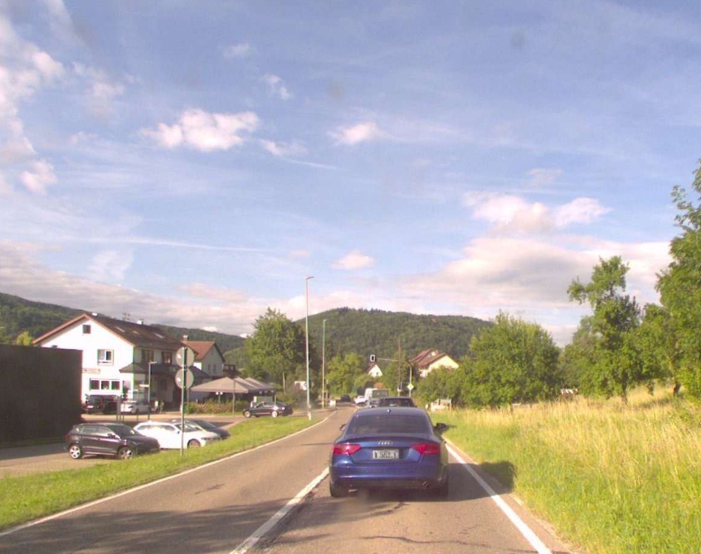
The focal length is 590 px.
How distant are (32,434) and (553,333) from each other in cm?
3827

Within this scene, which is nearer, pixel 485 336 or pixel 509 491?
pixel 509 491

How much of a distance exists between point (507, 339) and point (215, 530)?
30.5 meters

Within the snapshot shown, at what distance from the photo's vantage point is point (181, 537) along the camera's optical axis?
630cm

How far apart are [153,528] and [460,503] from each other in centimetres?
404

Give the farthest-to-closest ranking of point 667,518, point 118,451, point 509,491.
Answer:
point 118,451, point 509,491, point 667,518

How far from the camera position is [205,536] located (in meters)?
6.33

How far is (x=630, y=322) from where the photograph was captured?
30290 mm

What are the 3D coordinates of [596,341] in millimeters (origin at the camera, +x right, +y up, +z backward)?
(13888, -3455, -31881)

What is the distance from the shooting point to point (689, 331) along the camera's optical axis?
13.3m

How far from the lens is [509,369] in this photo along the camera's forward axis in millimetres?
35221

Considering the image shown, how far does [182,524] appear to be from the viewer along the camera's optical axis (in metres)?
6.96

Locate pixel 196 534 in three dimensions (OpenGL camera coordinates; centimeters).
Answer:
(-173, -286, -643)

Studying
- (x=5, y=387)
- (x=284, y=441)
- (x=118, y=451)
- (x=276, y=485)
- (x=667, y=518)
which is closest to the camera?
(x=667, y=518)

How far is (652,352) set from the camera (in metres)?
28.9

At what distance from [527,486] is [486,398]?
86.3ft

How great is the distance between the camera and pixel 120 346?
64427 mm

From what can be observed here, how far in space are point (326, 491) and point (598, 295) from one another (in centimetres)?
2504

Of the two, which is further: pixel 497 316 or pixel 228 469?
pixel 497 316

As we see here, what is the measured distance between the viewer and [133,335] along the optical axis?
69.2 meters

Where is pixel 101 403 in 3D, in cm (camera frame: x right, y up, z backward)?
(-2390, -1234, -5837)

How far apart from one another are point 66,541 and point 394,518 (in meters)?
3.81

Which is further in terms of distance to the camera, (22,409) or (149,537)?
(22,409)
